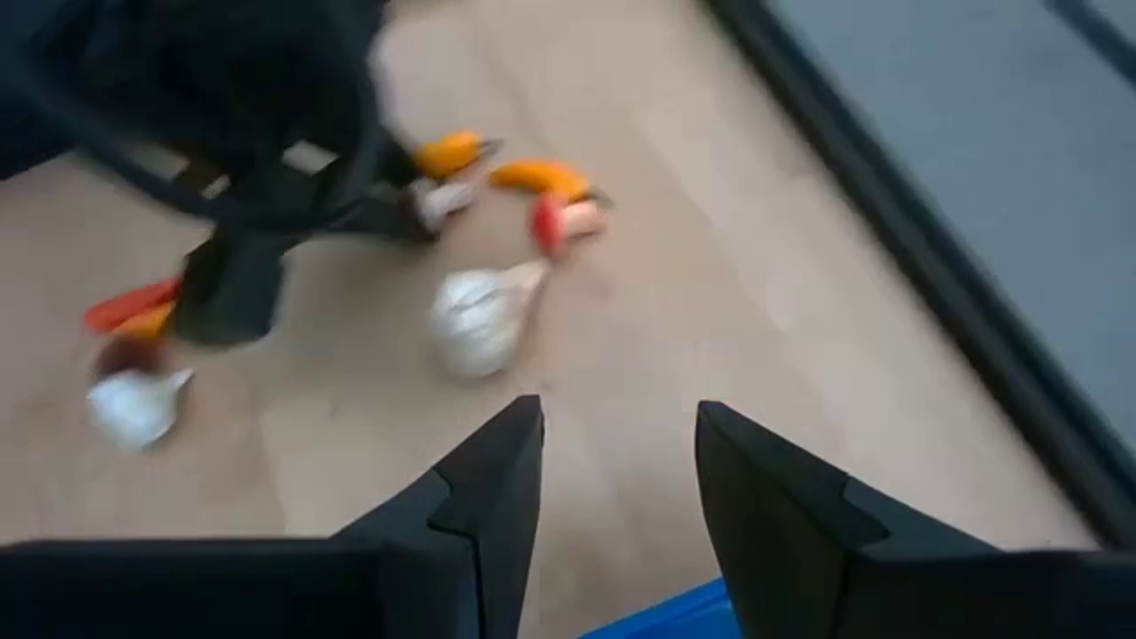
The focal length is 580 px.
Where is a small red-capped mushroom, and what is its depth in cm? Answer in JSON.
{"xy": [565, 220], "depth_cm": 26.3}
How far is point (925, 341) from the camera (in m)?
0.249
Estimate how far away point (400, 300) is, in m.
0.286
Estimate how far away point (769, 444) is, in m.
0.085
